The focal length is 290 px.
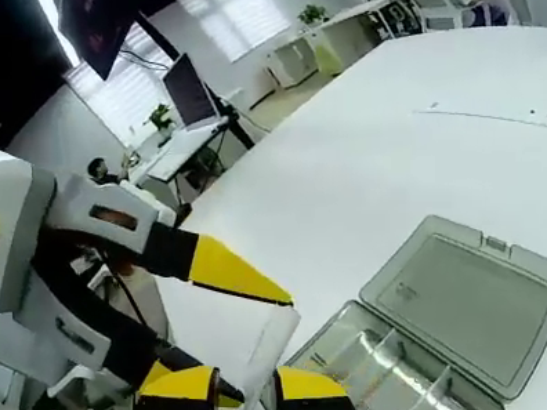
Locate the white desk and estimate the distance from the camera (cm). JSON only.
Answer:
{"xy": [433, 164], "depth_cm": 36.4}

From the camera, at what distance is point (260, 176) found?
0.66 m

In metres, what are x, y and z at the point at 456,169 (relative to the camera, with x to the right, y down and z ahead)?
(0.244, -0.053, 0.330)

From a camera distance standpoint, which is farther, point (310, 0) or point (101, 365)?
point (310, 0)

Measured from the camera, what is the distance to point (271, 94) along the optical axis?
466.1cm

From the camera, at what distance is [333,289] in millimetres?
310

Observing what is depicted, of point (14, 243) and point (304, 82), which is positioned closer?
point (14, 243)

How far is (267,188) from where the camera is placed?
1.929ft

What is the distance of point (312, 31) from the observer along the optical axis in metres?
3.39

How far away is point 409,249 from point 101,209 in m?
0.26

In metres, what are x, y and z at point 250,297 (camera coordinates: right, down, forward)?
(-0.009, 0.039, 0.119)

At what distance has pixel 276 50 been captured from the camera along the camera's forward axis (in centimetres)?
408.1

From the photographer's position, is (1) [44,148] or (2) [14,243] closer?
(2) [14,243]

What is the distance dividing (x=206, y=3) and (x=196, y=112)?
13.635 ft

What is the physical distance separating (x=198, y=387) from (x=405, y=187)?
1.185 feet

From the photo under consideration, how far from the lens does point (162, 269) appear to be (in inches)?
4.55

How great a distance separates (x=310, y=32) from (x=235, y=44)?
4.323 ft

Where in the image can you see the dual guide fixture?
(272, 343)

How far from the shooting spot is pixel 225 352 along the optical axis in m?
0.32
